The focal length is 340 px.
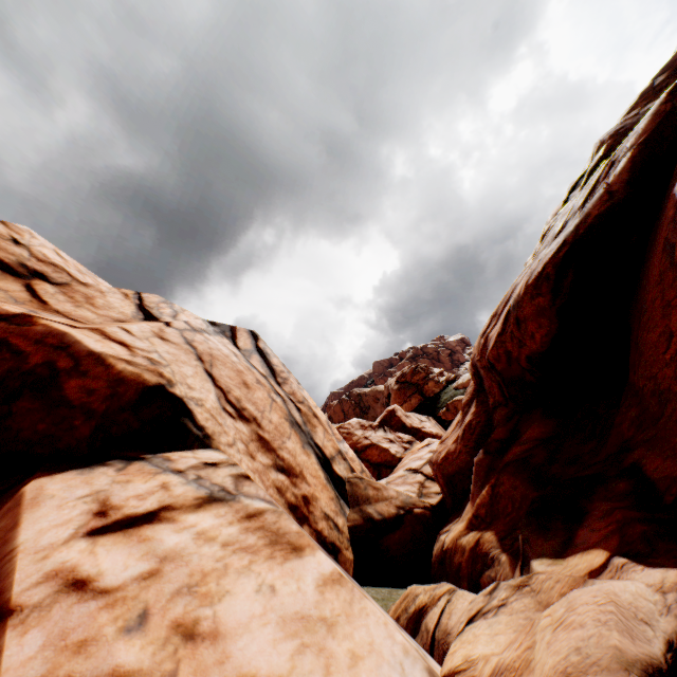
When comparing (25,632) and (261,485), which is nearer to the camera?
(25,632)

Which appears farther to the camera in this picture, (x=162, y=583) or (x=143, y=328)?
(x=143, y=328)

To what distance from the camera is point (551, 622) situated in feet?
8.73

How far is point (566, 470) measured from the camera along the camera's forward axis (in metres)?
6.91

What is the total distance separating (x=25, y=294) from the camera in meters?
9.73

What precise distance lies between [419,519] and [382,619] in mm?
9751

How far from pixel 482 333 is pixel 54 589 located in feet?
38.5

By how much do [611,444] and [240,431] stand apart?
373 inches

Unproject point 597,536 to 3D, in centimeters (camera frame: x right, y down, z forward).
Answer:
(312, 240, 409)

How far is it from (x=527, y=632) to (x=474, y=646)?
144 cm

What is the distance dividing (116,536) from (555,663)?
5.62 meters

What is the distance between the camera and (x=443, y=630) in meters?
6.20

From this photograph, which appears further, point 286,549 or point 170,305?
point 170,305

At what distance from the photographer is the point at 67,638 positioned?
145 inches

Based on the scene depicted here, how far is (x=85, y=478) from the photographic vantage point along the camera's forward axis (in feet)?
20.5

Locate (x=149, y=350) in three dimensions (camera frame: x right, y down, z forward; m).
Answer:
(-5.31, 0.34, 9.52)

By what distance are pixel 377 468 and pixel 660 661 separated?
26.4m

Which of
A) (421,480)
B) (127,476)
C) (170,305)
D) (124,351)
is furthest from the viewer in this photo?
(421,480)

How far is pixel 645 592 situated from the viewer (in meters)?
2.78

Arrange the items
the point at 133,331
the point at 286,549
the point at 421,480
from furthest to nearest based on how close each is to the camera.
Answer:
the point at 421,480 > the point at 133,331 > the point at 286,549

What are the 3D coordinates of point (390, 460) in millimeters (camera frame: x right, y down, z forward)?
(4189, 9774, 27078)

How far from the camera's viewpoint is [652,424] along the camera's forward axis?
5.05 metres

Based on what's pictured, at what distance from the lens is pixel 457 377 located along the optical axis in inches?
2571
